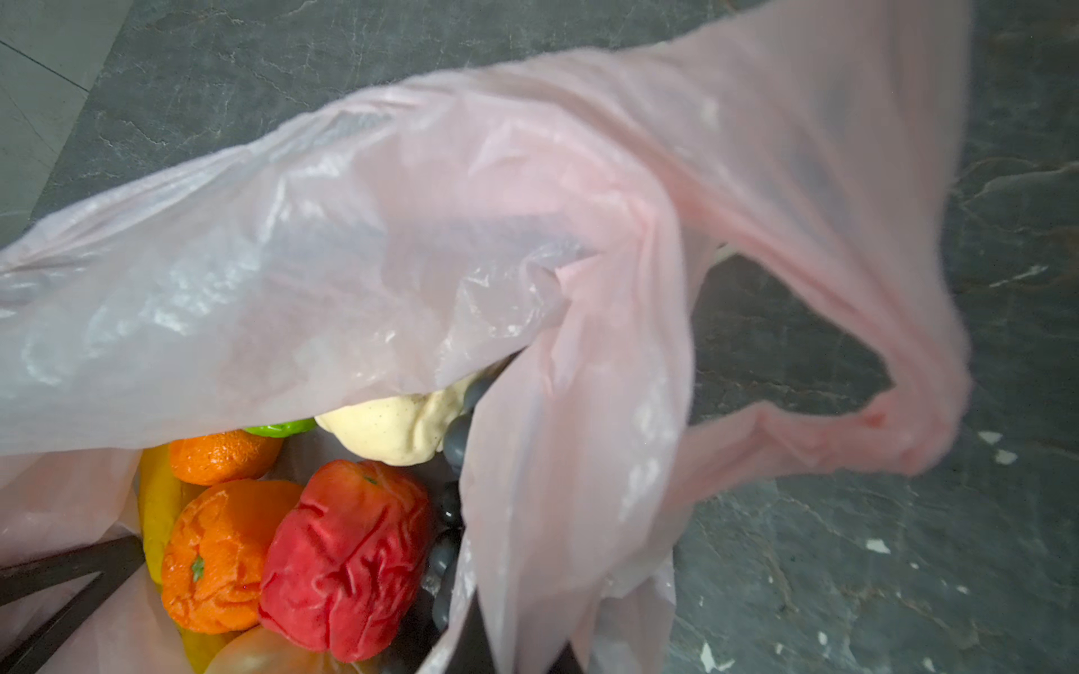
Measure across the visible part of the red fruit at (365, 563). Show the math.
Physical size ≈ 5.9 cm
Opposite edges: (276, 532), (420, 582)
Apparent size = √((420 - 276)² + (582 - 532)²) = 152 px
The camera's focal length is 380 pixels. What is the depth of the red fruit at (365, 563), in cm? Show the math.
Depth = focal length · physical size / apparent size = 380 · 5.9 / 152 = 14.8 cm
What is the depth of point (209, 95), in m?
0.29
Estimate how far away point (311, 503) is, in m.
0.15
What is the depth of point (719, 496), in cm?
16.0
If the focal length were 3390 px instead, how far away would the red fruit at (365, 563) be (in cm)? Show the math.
Depth = focal length · physical size / apparent size = 3390 · 5.9 / 152 = 131.6 cm
